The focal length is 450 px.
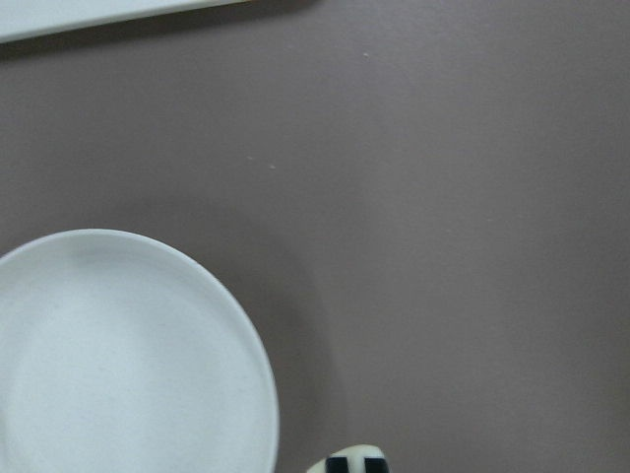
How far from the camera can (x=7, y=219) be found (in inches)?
11.05

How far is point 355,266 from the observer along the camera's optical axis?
0.873 feet

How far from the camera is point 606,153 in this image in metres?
0.263

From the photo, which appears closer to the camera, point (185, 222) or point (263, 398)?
point (263, 398)

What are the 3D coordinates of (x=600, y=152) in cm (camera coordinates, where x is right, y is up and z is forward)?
(16.5, 4.8, 26.3)

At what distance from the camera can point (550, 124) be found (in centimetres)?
26.5

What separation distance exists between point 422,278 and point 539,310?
0.069 metres

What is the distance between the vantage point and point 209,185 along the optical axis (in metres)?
0.274

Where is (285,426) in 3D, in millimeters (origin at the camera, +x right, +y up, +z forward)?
(-17, -110, 263)

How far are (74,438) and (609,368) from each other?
12.26 inches

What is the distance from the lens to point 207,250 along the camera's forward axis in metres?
0.272

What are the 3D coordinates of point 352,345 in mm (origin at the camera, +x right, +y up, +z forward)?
(21, -64, 263)

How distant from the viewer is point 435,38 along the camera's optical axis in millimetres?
272

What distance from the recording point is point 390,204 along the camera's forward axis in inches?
10.52

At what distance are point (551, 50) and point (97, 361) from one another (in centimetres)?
32.4

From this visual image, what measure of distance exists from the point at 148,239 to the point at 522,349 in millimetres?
219

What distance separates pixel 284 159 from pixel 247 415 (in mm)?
149

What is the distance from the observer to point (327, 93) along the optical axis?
27.4 cm

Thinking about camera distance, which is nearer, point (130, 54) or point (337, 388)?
point (337, 388)

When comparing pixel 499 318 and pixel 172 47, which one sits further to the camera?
pixel 172 47

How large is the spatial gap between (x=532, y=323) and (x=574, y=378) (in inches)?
1.51
